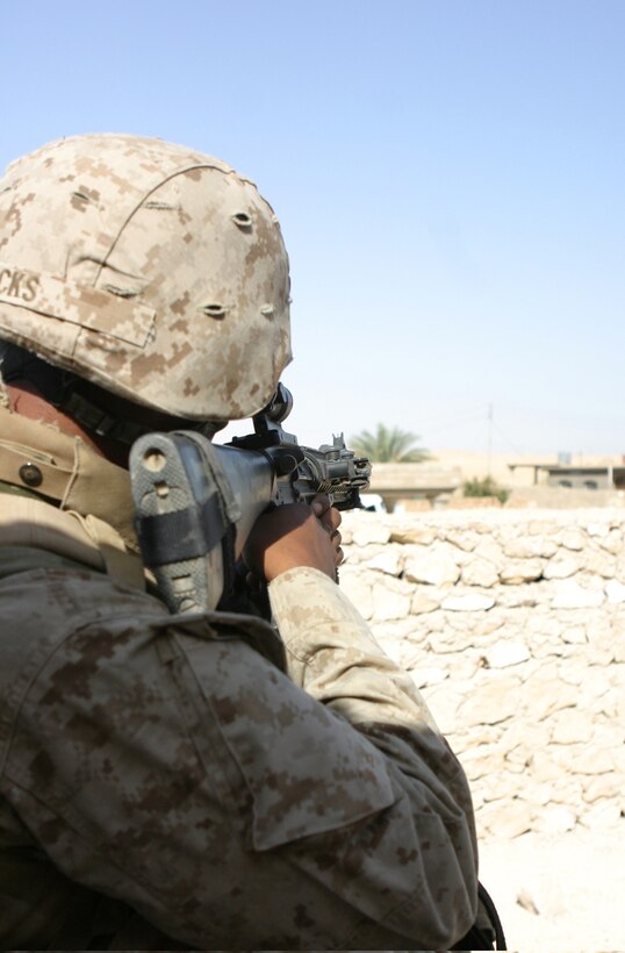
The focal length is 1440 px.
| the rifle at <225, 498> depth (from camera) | 1.22m |
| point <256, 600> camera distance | 1.58m |
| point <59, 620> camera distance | 1.10m |
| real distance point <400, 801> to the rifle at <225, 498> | 0.29m |
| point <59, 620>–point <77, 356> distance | 0.32m |
